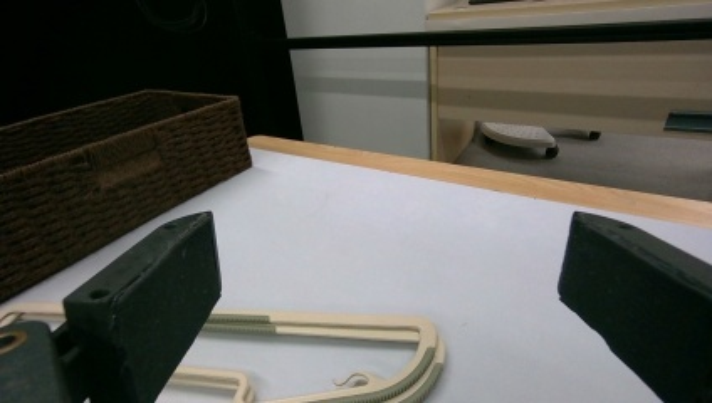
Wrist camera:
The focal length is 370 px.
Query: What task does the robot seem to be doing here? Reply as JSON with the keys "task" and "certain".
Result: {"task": "reaching for the cream hanger-like frame, perhaps to pick it up", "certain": false}
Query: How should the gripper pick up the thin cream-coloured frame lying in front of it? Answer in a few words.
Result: Gently, by one of its bars
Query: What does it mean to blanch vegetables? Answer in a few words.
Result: Boil briefly, then cool in ice water
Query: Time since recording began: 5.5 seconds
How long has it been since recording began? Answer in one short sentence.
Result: It has been 5.5 seconds since recording began.
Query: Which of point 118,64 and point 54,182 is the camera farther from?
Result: Point 118,64.
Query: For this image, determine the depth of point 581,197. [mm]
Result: 454 millimetres.
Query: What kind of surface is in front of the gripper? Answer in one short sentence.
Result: It is a flat white tabletop with a light wooden edge.
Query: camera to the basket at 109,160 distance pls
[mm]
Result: 426 millimetres.
